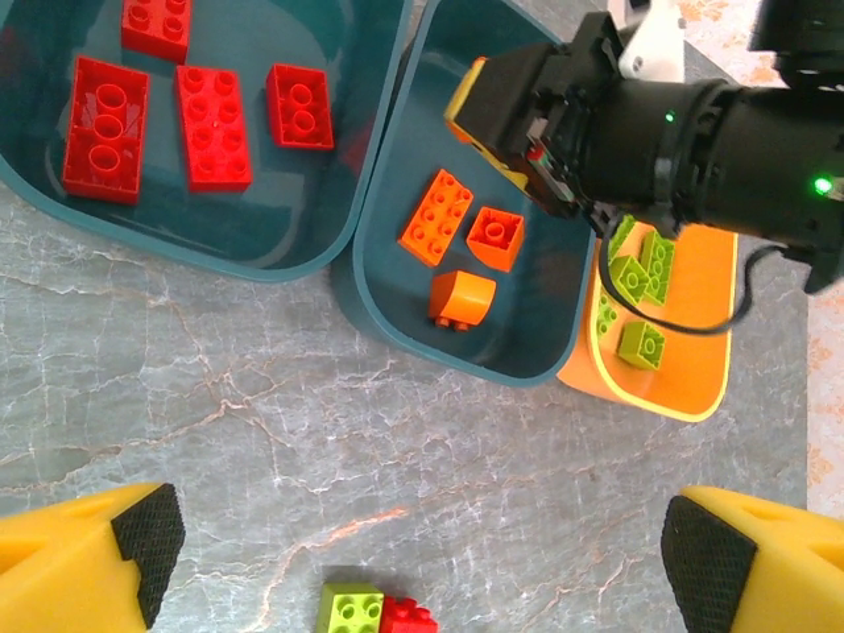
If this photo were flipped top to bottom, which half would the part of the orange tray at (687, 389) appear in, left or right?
right

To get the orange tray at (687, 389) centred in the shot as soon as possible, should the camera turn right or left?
right

